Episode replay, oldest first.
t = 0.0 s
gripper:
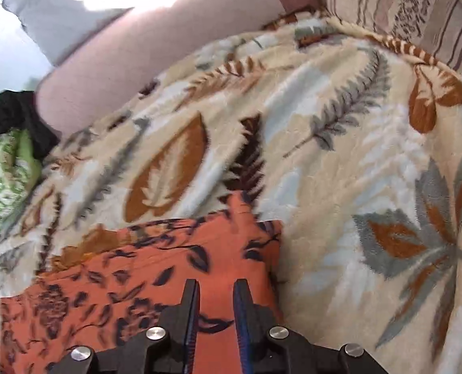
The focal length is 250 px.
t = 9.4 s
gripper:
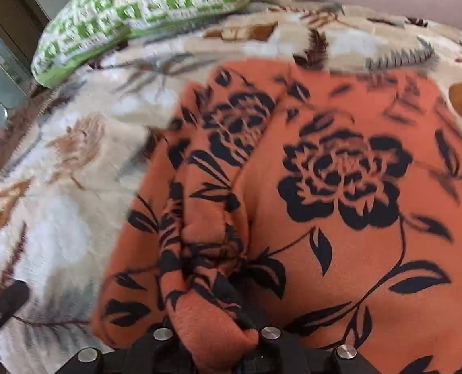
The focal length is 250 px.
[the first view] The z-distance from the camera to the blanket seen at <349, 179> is 0.20 meters.
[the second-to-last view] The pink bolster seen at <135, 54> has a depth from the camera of 0.44 meters.
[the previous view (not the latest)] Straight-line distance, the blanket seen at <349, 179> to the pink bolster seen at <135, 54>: 0.46 meters.
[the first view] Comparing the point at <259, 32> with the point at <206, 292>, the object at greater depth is the point at <259, 32>.
